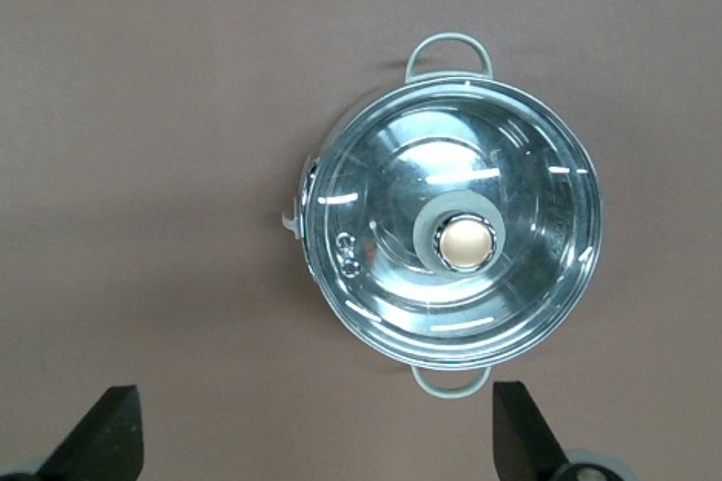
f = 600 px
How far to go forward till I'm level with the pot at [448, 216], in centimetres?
About 26.6 centimetres.

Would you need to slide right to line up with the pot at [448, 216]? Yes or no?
Yes.

